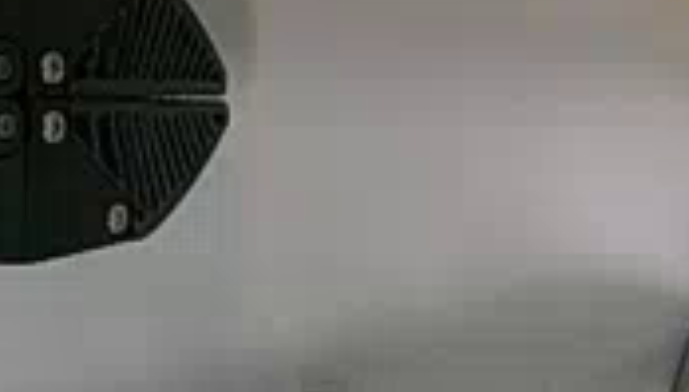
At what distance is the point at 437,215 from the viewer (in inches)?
9.85

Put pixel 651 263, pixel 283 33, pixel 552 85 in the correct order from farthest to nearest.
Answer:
pixel 651 263 → pixel 552 85 → pixel 283 33

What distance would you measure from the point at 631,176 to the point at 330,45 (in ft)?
0.356

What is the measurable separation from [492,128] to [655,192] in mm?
65

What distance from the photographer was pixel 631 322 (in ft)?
0.919

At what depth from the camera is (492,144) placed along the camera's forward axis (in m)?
0.250

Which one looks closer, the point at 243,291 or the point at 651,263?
the point at 243,291

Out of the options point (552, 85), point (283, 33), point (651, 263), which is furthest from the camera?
point (651, 263)

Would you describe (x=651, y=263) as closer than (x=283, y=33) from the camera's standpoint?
No

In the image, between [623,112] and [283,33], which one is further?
[623,112]

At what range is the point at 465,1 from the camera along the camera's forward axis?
0.238 m

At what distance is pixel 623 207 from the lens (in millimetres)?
269

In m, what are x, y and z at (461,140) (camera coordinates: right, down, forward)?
(0.034, -0.016, 0.247)

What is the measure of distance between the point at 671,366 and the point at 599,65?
0.361 feet

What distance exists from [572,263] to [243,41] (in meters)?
0.123

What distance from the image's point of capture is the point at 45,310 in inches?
8.85

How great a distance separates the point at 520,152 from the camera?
254mm

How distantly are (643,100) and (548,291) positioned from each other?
68 mm

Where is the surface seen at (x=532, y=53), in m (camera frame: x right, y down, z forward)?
(0.056, -0.042, 0.248)

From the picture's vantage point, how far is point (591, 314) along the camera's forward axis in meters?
0.275

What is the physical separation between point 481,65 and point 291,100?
0.056 meters

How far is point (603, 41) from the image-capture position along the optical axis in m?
0.254

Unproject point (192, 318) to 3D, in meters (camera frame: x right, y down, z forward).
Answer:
(-0.038, 0.031, 0.236)
